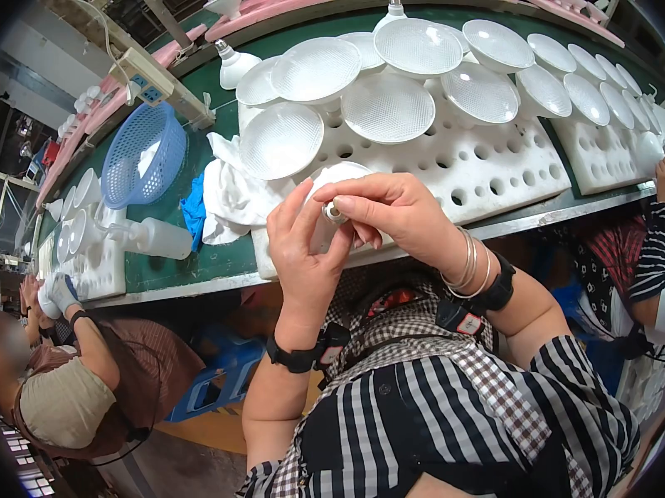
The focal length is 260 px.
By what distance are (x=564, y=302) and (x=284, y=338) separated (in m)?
0.937

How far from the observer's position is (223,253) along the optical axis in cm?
42.4

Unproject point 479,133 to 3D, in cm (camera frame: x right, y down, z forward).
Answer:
(23.7, -18.7, 33.2)

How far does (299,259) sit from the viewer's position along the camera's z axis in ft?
0.796

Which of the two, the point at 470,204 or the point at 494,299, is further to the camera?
the point at 470,204

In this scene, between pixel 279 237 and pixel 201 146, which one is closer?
pixel 279 237

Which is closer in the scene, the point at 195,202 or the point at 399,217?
the point at 399,217

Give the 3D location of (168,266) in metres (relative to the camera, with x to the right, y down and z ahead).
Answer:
(-0.339, 0.037, 0.450)

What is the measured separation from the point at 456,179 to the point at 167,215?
0.551m

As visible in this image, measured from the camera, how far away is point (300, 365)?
0.285 meters

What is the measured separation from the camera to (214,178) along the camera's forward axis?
13.99 inches

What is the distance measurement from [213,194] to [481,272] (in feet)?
1.206

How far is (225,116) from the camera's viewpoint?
0.470 m

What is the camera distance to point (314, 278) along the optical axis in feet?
0.813

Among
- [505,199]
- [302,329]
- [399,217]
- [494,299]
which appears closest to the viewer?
[399,217]

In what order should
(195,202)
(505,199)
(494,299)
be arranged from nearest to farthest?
(494,299), (505,199), (195,202)

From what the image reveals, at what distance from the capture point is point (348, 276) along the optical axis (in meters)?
0.680

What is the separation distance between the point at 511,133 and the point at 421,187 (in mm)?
290

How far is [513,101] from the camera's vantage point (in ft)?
0.800

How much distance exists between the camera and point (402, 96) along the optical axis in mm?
280

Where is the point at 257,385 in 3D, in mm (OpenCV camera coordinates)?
(-99, 181, 291)

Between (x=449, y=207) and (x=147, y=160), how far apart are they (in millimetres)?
635

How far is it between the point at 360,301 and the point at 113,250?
2.088 feet
